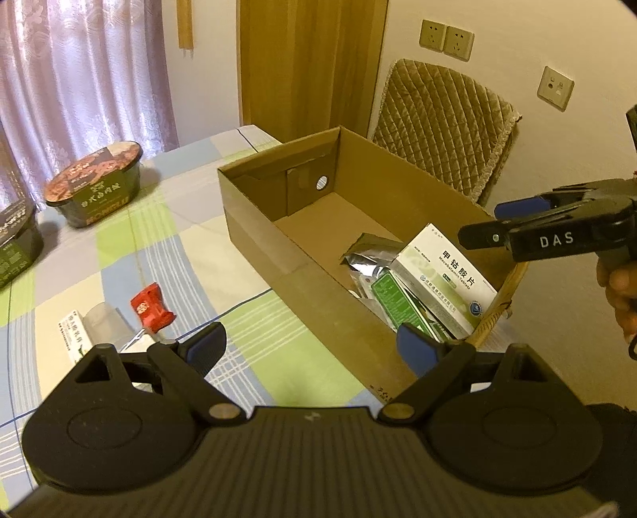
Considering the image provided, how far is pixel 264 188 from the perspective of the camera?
1.307ft

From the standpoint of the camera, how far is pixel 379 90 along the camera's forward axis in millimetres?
879

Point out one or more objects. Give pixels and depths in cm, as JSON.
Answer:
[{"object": "desk", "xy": [167, 247], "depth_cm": 40.7}, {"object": "quilted cover", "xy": [445, 127], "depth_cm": 70.7}]

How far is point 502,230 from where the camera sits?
171 mm

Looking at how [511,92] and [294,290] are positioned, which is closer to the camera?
[294,290]

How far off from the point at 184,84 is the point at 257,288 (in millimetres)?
971

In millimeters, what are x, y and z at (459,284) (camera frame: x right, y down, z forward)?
(156, 30, 299)

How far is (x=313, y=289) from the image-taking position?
0.27 metres

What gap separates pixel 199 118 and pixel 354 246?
0.84m

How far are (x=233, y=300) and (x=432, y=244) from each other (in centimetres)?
25.0

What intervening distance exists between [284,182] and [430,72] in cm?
60.2

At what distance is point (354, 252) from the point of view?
397 millimetres

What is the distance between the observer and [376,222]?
1.559ft

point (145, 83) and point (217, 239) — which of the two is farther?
point (145, 83)

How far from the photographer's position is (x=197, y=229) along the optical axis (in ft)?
1.43

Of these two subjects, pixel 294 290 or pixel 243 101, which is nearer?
pixel 294 290

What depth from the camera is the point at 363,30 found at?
693 mm

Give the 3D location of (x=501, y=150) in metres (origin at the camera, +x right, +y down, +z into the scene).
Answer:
(0.457, -0.264, 0.599)
